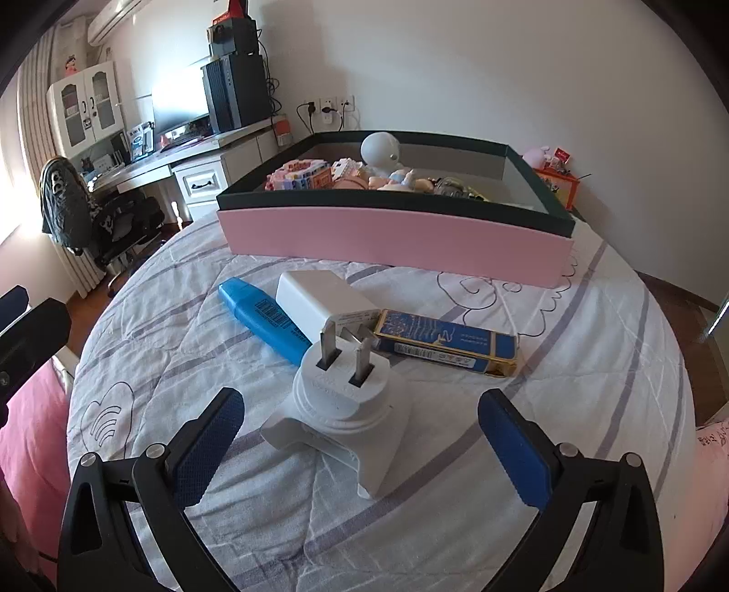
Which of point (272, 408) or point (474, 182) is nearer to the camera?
point (272, 408)

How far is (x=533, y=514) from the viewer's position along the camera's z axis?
0.268 feet

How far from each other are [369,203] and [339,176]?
0.121m

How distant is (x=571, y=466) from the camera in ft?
0.171

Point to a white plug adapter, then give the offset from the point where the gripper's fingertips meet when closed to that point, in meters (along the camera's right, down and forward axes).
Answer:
(346, 410), offset (-0.005, -0.006, -0.047)

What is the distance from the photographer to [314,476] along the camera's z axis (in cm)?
10.7

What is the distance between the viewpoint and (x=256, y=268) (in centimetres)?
21.6

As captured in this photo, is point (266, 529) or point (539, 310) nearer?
point (266, 529)

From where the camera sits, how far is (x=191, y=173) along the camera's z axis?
2.975ft

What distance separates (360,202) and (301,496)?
0.570 feet

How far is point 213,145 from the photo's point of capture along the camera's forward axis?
0.817m

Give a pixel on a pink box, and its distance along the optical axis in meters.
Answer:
(392, 232), 0.188 meters

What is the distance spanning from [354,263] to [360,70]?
4.236 feet

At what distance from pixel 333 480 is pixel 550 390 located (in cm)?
12.1

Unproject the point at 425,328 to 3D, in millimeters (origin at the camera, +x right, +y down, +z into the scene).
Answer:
(36, 9, 150)

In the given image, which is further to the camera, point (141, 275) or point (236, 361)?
point (141, 275)

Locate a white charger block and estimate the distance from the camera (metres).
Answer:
(315, 296), 0.145 metres

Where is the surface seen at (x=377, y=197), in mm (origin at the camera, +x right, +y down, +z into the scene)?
(11, -75, 173)

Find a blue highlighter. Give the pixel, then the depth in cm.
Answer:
(260,314), 16.2 cm

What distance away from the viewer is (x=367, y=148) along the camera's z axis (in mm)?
261

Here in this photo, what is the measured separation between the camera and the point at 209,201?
3.300ft
